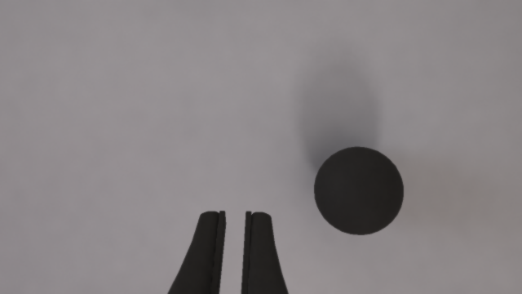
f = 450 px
> How much more forward travel do the fingers need to be level with the surface at <319, 171>?
(A) 142 millimeters
(B) 71 millimeters
(C) 100 millimeters
(B) 71 millimeters
> lateral offset of the surface at <4, 112> from the gripper fingers?
(A) right 114 millimeters
(B) left 114 millimeters
(B) left 114 millimeters
> Range to the ball located at <359, 190>?
(A) 347 millimeters
(B) 607 millimeters
(C) 1063 millimeters
(D) 198 millimeters
(D) 198 millimeters
> After going 50 millimeters forward, am I still short of the surface at <4, 112>?
(A) Yes
(B) No
(A) Yes
> How far in front of the tool tip does the surface at <31, 88> sit along the tool axis, ignoring sideways offset?
(A) 46 millimeters
(B) 86 millimeters
(B) 86 millimeters
> L/R offset to the surface at <319, 171> from the tips?
(A) right 34 millimeters
(B) left 34 millimeters
(A) right 34 millimeters
> What's the lateral misalignment of the ball located at <359, 190> relative to the jaws?
(A) left 50 millimeters
(B) right 50 millimeters
(B) right 50 millimeters
> You're trying to reach the surface at <31, 88>. Move left or right?
(A) right
(B) left
(B) left
